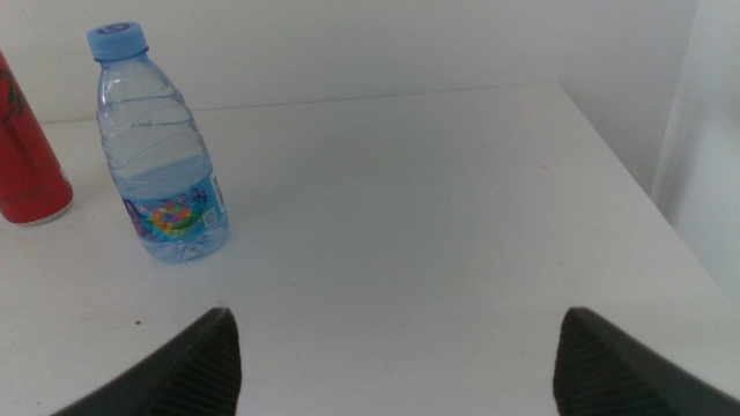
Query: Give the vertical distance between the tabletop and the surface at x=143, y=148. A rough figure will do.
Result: The surface at x=143, y=148 is 95 mm above the tabletop.
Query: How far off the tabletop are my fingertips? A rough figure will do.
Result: The fingertips are 145 mm off the tabletop.
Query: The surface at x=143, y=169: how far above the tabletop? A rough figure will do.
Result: Measured up from the tabletop, the surface at x=143, y=169 is at 81 mm.
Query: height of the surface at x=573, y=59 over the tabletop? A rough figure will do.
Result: Measured up from the tabletop, the surface at x=573, y=59 is at 27 mm.
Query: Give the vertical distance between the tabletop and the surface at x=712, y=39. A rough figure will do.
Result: The surface at x=712, y=39 is 53 mm above the tabletop.
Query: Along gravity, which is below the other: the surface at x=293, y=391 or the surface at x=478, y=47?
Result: The one that's lower is the surface at x=293, y=391.
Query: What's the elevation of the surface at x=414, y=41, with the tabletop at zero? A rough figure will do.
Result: The surface at x=414, y=41 is 63 mm above the tabletop.
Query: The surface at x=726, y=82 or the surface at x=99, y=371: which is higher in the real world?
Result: Of the surface at x=726, y=82 and the surface at x=99, y=371, the surface at x=726, y=82 is higher.
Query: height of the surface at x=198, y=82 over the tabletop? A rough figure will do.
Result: Measured up from the tabletop, the surface at x=198, y=82 is at 35 mm.
